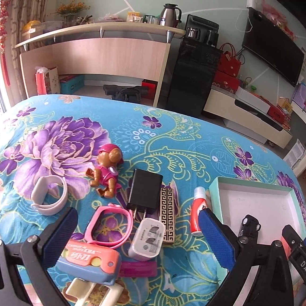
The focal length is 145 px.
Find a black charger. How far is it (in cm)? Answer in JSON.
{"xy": [146, 193], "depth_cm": 18.1}
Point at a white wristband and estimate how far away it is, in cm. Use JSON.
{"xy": [49, 195], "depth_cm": 18.1}
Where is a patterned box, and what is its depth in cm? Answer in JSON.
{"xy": [168, 212], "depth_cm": 18.0}
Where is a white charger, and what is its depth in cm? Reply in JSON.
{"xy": [146, 239], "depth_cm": 13.0}
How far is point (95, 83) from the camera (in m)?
1.447
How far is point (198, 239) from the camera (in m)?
0.168
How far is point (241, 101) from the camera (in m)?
0.980
